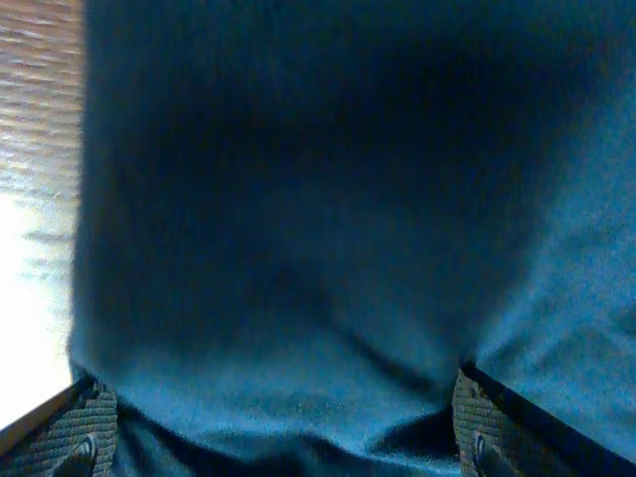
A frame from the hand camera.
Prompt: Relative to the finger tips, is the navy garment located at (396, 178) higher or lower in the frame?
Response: In the frame, the navy garment located at (396, 178) appears higher than the finger tips.

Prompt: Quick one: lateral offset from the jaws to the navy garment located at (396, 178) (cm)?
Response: Maybe 2.4 cm right.

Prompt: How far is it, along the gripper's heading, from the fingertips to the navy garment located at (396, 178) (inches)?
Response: 0.7 in more.

